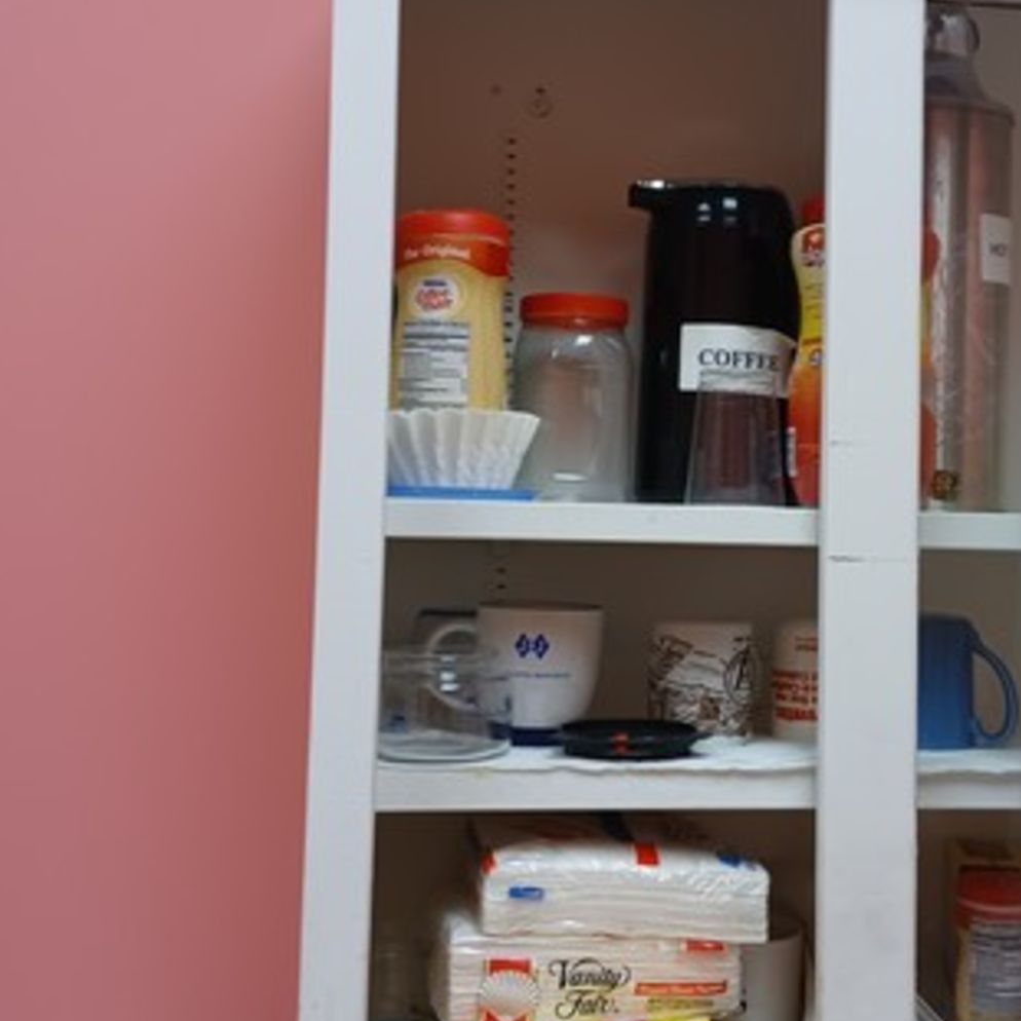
What is the maximum extent of the thermal carafe at (710, 315) in cm? -> 25
What is the maximum extent of the glass jar with red lid at (575, 394) in cm? -> 16
Between the thermal carafe at (710, 315) and the plastic wrapped napkin pack at (570, 978), how far is it in cm? -> 50
To grasp the glass jar with red lid at (575, 394), what opening width is needed in cm? -> 9
Is the thermal carafe at (710, 315)'s width under 27 centimeters? -> Yep.
